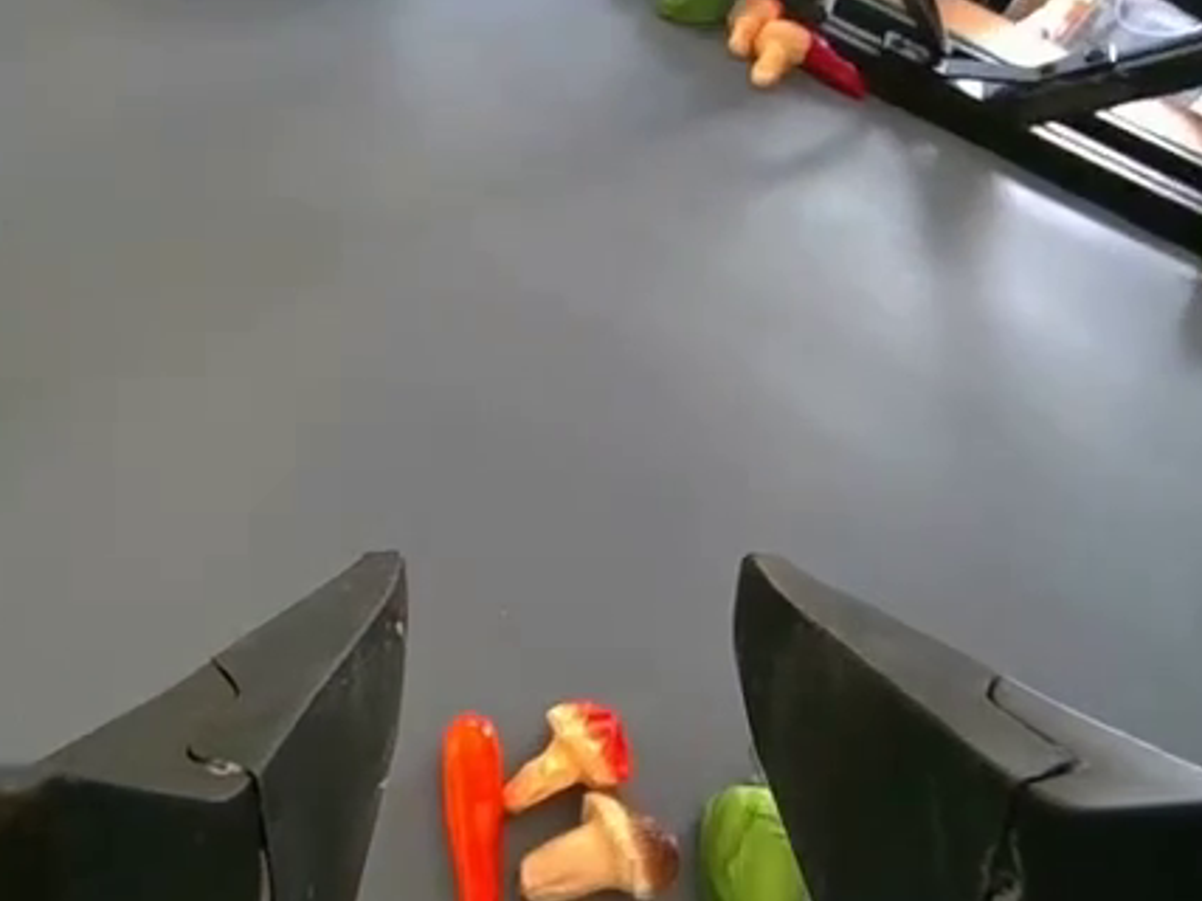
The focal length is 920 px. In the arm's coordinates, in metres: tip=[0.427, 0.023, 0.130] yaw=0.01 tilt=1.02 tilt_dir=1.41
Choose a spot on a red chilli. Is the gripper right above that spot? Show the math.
Red chilli: pixel (474, 826)
Where the gripper would land: (377, 860)
Offset right in the image ~ 0.021 m
Offset up in the image ~ 0.007 m
Image right, in the arm's axes = (cos(yaw), sin(yaw)) = (cos(0.01), sin(0.01)) = (1.000, 0.010)
Image up, in the arm's axes = (-sin(yaw), cos(yaw)) = (-0.010, 1.000)
Move = offset right * image right + offset up * image up = 0.021 * (1.000, 0.010) + 0.007 * (-0.010, 1.000) = (0.021, 0.007) m
Target = tip + move = (0.427, 0.023) + (0.021, 0.007) = (0.448, 0.030) m
Distance to move = sqrt(0.021**2 + 0.007**2) = 0.022 m
Lined up (within 0.02 m)? 0.022 >= 0.02, so no
